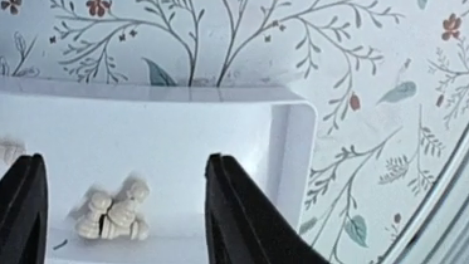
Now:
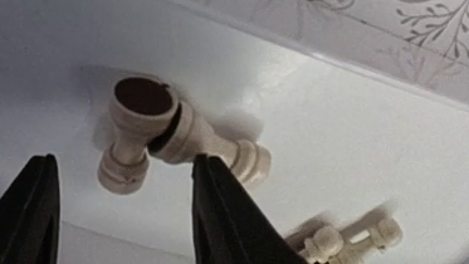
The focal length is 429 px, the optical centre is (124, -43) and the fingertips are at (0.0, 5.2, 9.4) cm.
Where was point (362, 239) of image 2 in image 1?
[127, 198]
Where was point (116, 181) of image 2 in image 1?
out of view
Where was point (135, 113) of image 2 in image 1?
out of view
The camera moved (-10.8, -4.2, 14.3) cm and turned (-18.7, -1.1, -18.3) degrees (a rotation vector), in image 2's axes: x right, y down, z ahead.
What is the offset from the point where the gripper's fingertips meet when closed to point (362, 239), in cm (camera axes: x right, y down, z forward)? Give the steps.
In image 1: (127, 198)
Lens distortion: too large to triangulate
Estimated depth ≈ 11.2 cm
Right of the camera ≈ 8.3 cm
Down from the camera ≈ 9.9 cm
From the fingertips = (right, down, depth) - fingertips = (8.3, 9.9, 11.2) - (0.0, 5.2, 9.4) = (8.3, 4.7, 1.8) cm
Between the fingers? no
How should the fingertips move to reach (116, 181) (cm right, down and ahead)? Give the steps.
In image 1: out of view, so can't triangulate
Estimated depth ≈ 10.4 cm
Right of the camera ≈ -0.2 cm
Down from the camera ≈ 6.0 cm
From the fingertips = (right, down, depth) - fingertips = (-0.2, 6.0, 10.4) - (0.0, 5.2, 9.4) = (-0.2, 0.8, 1.0) cm
Between the fingers? maybe
